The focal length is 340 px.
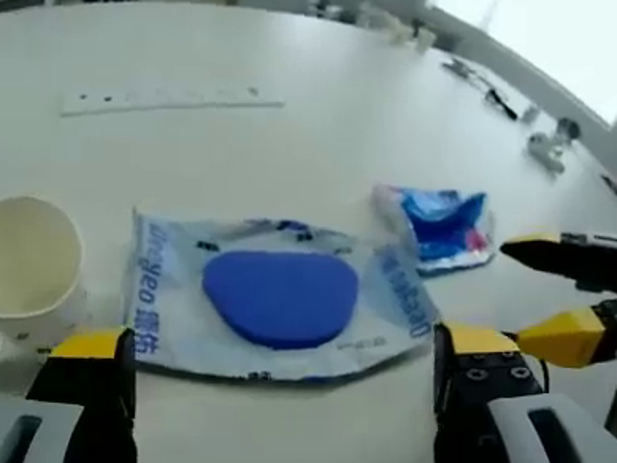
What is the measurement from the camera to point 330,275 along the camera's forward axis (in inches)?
9.71

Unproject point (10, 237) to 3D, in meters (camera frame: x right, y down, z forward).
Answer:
(-0.145, 0.009, 0.117)

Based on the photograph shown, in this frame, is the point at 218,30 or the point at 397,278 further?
the point at 218,30

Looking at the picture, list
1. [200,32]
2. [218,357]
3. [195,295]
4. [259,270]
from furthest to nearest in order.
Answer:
1. [200,32]
2. [259,270]
3. [195,295]
4. [218,357]

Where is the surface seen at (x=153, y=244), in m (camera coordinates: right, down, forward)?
(-0.100, 0.011, 0.201)

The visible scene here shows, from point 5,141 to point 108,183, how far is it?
0.14m

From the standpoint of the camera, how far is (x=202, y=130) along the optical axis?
33.6 cm

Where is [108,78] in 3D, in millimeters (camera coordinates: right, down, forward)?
(-263, -197, 353)

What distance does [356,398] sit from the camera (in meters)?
0.20

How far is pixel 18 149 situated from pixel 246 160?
239 millimetres

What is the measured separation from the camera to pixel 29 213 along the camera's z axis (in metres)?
0.12

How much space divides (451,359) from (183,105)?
376 millimetres

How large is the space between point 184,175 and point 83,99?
0.19m

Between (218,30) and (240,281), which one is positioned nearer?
(240,281)

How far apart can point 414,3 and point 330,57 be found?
80.68 inches

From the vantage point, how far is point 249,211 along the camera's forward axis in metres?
0.28

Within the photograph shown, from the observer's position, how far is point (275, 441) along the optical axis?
0.17 m

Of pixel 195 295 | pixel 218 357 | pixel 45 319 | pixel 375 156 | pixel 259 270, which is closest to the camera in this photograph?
pixel 45 319

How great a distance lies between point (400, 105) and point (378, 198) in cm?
32.1

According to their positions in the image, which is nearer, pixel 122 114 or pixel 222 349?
pixel 222 349

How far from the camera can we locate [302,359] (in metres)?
0.20

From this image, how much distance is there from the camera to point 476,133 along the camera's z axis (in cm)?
61.9

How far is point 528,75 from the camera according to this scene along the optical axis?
5.701 ft
